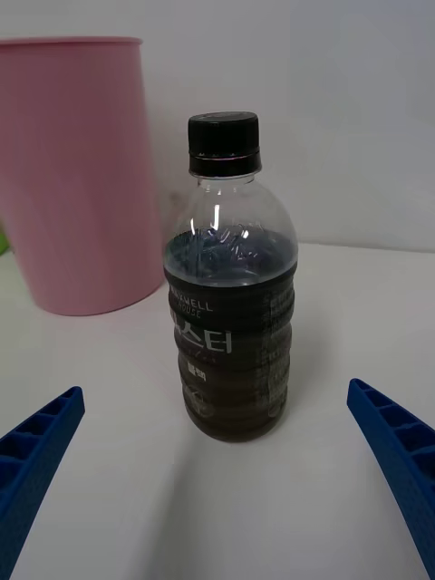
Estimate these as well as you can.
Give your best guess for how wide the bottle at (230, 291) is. 0.062 meters
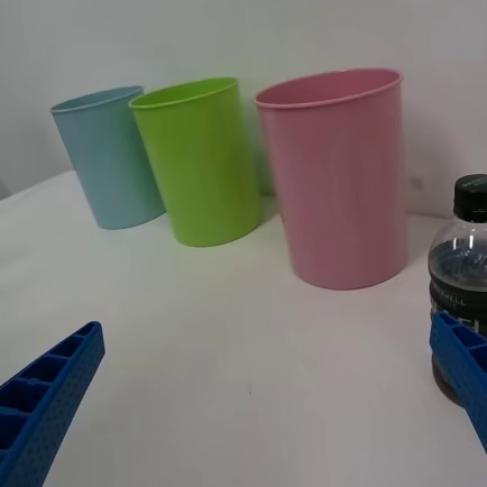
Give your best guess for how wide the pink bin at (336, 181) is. 0.144 meters
